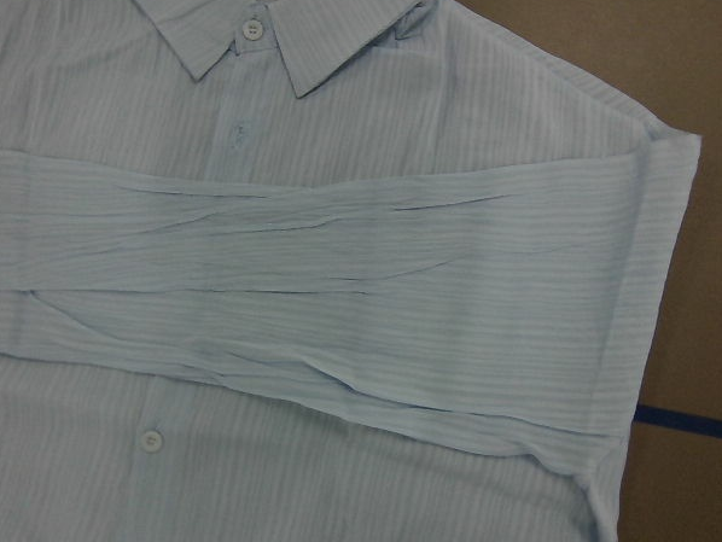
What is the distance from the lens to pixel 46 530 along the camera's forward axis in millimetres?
314

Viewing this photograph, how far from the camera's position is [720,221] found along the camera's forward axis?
0.327 meters

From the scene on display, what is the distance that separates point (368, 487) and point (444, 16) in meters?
0.283

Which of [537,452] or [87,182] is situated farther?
[87,182]

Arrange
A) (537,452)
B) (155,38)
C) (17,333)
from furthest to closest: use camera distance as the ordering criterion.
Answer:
(155,38) → (17,333) → (537,452)

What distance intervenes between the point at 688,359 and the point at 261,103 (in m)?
0.293

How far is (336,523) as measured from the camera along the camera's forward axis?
309mm

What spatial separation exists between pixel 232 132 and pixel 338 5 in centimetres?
10.4

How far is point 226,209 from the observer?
33.7 cm

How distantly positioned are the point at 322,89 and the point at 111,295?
0.178 meters

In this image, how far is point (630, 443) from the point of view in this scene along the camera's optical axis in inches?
12.29

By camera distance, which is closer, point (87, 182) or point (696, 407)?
point (696, 407)

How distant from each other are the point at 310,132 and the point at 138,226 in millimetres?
119

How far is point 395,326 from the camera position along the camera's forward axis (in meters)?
0.322

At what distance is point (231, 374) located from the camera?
1.052 feet

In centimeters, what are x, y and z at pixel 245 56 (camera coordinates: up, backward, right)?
(13.5, -34.9, -7.2)

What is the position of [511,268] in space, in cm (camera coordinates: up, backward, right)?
(0.1, -32.5, 8.7)

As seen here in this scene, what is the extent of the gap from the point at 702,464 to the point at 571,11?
278 millimetres

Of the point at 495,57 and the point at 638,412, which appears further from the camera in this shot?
the point at 495,57

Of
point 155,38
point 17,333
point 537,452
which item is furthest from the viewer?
point 155,38

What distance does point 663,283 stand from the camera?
0.311 metres

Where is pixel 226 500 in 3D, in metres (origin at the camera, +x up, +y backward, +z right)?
(-0.129, -0.314, -0.076)

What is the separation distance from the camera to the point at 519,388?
31.3cm
